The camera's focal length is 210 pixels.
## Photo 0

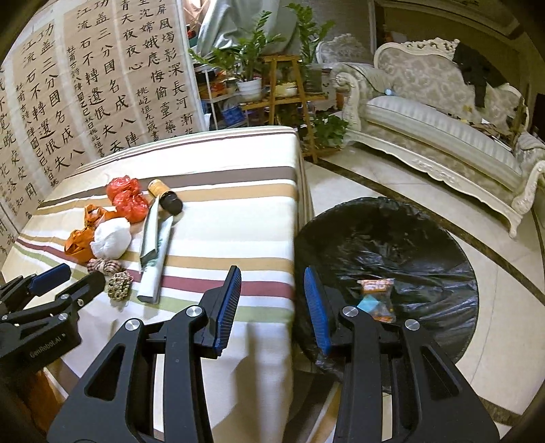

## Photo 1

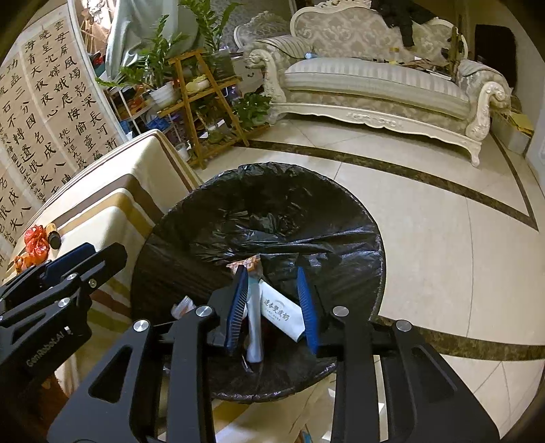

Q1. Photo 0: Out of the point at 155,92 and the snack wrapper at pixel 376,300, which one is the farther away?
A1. the point at 155,92

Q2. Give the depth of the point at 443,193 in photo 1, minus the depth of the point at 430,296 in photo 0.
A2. 25.0 inches

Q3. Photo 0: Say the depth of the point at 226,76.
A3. about 53.0 inches

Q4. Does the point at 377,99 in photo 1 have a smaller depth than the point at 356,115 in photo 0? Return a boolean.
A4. true

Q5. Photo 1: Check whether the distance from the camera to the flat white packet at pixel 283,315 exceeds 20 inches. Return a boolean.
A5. false

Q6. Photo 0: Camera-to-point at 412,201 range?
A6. about 43.4 inches

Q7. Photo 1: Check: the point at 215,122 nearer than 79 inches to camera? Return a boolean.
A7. true

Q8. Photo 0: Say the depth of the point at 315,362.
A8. about 6.0 inches

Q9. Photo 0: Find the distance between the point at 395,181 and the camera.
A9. about 49.0 inches

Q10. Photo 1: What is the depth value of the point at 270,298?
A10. about 9.2 inches

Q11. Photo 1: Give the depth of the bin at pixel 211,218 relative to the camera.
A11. about 12.1 inches

